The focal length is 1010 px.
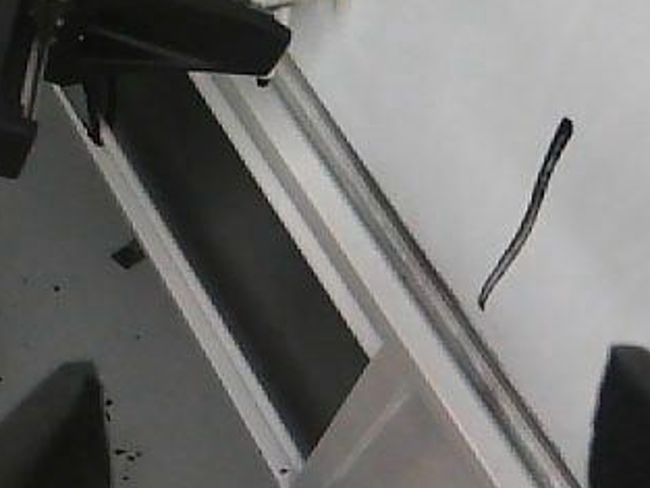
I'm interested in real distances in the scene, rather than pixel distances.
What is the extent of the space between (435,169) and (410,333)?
0.100 m

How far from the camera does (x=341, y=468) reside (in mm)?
578

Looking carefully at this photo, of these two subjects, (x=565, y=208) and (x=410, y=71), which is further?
(x=410, y=71)

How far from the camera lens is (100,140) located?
0.773m

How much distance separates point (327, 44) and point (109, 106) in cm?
41.1

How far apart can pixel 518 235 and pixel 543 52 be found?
0.068 meters

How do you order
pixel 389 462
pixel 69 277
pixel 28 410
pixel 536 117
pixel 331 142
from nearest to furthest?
pixel 28 410 → pixel 536 117 → pixel 331 142 → pixel 389 462 → pixel 69 277

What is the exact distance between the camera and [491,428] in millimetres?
385

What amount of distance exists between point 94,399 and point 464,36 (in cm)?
18.8

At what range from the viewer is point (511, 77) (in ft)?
0.842

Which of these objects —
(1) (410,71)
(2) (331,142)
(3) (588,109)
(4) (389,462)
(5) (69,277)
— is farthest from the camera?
(5) (69,277)

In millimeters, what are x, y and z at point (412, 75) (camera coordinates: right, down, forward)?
(26, -51, 302)

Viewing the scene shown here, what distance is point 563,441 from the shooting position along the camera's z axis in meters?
0.327

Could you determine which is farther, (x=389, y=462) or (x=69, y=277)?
(x=69, y=277)

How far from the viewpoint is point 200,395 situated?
3.948ft

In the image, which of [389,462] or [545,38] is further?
[389,462]

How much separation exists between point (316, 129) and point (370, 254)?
0.190 ft

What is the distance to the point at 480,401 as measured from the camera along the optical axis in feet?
1.270

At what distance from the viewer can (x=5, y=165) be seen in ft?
0.859

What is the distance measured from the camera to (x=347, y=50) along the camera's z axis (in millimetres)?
332

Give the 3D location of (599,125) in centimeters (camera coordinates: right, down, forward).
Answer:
(6.4, -2.8, 23.5)

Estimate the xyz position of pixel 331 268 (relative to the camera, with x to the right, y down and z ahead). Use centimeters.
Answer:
(0.3, 1.1, 46.2)

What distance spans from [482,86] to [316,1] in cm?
8.9
